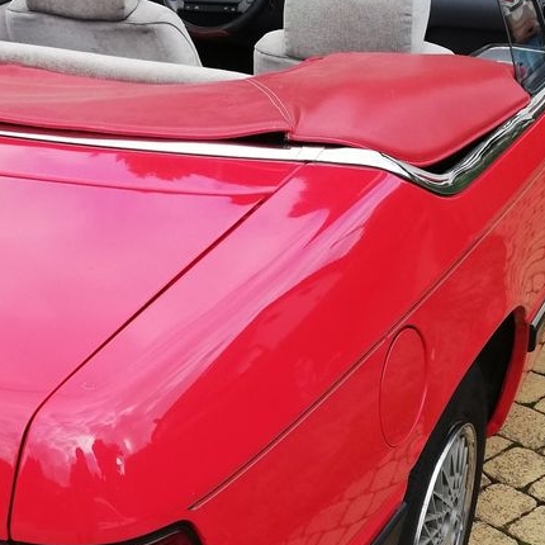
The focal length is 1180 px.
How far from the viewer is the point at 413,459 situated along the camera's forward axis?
2.21 metres

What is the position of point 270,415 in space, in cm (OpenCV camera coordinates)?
(0, 21, 171)

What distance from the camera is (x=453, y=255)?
2276 mm

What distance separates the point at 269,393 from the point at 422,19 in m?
1.34

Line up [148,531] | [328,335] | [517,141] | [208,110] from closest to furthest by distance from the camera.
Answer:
[148,531], [328,335], [208,110], [517,141]

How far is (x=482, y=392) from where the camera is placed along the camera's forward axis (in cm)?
268

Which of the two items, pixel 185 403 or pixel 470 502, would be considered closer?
pixel 185 403

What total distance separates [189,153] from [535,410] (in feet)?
6.98

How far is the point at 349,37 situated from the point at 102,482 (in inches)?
61.7

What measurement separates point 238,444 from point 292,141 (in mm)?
706

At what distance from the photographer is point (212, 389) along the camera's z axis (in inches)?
63.8

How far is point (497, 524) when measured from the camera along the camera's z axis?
130 inches

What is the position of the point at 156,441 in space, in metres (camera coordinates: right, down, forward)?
(-0.15, 0.22, 1.53)

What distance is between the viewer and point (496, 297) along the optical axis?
2.56 metres

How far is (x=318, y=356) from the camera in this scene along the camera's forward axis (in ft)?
5.97

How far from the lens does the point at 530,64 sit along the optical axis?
2.99 meters

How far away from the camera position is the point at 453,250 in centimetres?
228

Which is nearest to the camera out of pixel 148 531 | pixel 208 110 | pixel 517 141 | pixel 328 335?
pixel 148 531

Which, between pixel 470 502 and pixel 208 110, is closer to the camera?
pixel 208 110

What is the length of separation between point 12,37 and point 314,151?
1.49 m

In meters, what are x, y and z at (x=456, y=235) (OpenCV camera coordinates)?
(0.34, -0.07, 2.29)

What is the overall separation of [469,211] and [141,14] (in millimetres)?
1147
